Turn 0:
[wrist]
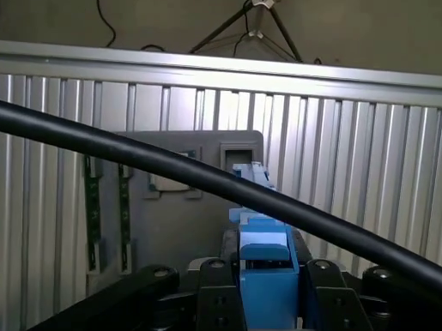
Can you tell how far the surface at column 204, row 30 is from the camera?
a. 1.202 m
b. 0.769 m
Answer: a
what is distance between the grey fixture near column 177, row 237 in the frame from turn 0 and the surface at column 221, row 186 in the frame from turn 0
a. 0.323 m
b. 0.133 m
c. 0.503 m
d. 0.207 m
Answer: a
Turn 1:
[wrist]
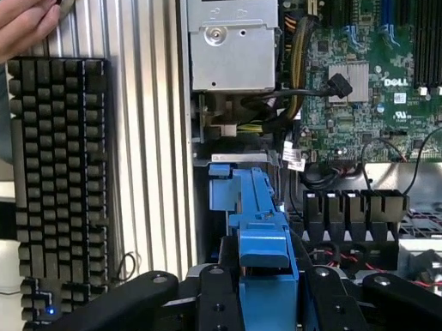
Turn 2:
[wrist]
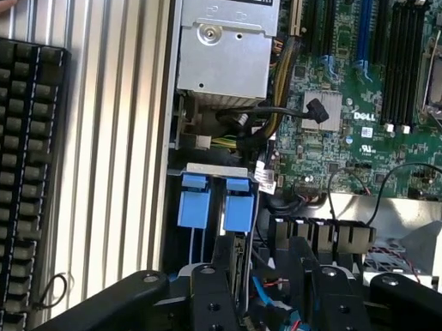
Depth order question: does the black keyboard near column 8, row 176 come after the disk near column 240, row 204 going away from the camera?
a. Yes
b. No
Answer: a
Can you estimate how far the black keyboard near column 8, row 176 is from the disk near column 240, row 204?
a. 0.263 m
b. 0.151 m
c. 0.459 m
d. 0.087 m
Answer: a
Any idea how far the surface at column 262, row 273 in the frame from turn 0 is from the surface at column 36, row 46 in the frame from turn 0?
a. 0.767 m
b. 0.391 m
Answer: b
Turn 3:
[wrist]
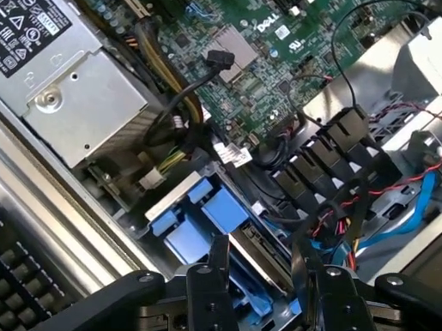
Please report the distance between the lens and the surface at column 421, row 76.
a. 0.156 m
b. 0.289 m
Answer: b
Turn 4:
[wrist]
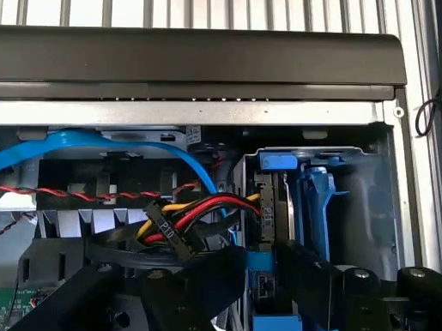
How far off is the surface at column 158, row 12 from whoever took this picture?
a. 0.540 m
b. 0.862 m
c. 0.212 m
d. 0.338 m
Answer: d
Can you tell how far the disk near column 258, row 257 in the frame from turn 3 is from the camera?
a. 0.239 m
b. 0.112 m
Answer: a
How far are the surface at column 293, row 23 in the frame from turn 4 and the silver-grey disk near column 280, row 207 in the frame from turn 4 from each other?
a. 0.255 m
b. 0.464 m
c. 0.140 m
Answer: a
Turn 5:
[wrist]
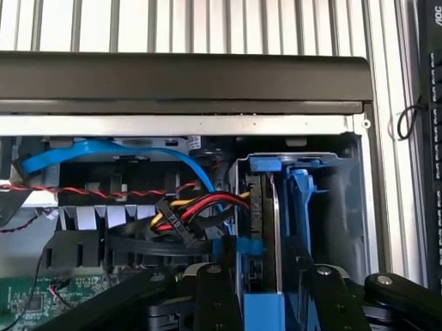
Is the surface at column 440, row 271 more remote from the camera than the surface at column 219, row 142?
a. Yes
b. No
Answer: a
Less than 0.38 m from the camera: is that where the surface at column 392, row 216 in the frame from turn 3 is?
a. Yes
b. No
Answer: a
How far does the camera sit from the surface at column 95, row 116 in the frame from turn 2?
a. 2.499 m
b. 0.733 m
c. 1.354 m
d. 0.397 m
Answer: d
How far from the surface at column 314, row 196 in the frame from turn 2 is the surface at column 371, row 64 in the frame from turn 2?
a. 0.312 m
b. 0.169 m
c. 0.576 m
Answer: b
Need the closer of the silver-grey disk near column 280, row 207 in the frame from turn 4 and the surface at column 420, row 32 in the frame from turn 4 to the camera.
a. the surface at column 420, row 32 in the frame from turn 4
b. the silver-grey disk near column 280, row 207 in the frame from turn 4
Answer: b
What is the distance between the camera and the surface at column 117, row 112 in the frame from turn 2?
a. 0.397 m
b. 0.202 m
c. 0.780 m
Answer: a
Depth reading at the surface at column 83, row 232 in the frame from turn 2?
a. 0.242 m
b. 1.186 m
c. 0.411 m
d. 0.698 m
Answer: c
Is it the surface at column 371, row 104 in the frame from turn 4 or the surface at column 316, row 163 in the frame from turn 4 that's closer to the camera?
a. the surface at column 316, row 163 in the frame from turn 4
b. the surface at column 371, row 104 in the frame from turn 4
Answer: b
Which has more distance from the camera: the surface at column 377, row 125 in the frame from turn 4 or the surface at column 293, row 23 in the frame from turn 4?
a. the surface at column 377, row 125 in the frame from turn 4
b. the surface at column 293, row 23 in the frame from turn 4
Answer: b
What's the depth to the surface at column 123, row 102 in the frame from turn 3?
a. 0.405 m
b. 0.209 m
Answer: b
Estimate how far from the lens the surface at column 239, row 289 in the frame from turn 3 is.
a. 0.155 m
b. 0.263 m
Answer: b
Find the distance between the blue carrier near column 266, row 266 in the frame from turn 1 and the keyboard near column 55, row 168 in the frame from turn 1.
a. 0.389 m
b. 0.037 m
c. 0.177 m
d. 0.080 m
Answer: a
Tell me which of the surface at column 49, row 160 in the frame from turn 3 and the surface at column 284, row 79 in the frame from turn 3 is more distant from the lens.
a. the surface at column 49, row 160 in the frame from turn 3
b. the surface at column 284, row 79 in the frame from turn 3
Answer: b
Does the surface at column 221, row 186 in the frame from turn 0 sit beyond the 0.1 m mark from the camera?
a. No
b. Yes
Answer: a
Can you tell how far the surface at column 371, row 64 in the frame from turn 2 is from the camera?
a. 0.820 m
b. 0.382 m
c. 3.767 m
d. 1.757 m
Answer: b
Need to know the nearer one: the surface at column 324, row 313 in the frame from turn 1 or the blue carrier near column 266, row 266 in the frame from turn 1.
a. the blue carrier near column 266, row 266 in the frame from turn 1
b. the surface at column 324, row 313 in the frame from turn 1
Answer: b
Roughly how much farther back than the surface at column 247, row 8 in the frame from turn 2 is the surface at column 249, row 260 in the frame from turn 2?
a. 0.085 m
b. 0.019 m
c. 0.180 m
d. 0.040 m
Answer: d
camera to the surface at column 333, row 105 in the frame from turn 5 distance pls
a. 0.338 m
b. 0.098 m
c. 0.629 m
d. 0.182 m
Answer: d
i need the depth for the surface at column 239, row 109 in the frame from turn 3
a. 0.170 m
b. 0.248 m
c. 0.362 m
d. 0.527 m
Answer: c
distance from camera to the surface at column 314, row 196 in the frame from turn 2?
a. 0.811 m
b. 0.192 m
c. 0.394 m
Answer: c
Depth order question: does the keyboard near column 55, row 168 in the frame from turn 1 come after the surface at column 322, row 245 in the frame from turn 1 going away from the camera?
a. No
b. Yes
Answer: b
